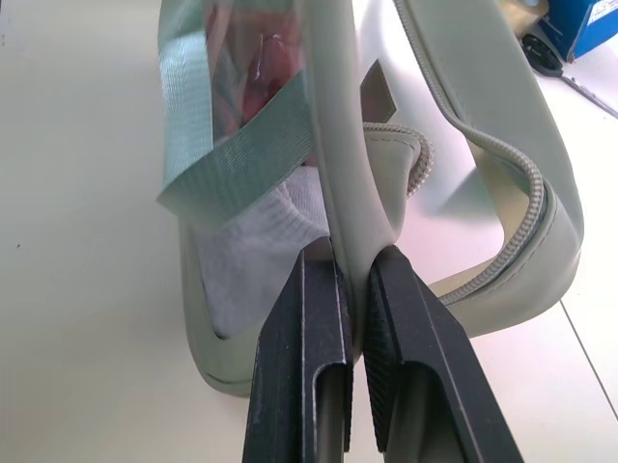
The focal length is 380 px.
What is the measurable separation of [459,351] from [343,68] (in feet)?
0.19

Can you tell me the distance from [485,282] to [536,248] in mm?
15

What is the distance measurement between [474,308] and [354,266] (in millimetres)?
46

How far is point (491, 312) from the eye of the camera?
104 mm

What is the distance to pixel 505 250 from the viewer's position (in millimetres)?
97

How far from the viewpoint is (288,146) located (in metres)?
0.10

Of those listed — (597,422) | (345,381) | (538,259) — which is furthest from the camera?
(597,422)

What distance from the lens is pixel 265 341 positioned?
64 mm

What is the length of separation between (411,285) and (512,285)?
0.145ft

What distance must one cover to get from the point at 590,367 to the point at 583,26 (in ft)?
1.28

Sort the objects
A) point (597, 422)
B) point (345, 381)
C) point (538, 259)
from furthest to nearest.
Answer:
point (597, 422) > point (538, 259) > point (345, 381)

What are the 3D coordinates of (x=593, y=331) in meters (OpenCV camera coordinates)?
(0.237, 0.083, 0.309)

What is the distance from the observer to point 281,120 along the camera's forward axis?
9.6 centimetres

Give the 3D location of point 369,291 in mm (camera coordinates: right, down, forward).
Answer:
(13, 12, 74)

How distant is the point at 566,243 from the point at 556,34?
495 mm

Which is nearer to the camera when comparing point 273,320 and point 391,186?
point 273,320

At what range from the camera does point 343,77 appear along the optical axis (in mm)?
78

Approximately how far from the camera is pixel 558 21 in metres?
0.45

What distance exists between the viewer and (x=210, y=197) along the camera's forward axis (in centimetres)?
12.3

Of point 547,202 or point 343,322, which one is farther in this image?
point 547,202

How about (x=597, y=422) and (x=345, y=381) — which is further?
(x=597, y=422)

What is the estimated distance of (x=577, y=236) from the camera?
11.0 cm

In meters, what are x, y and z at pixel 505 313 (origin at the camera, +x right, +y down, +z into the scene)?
(0.056, 0.023, 0.106)
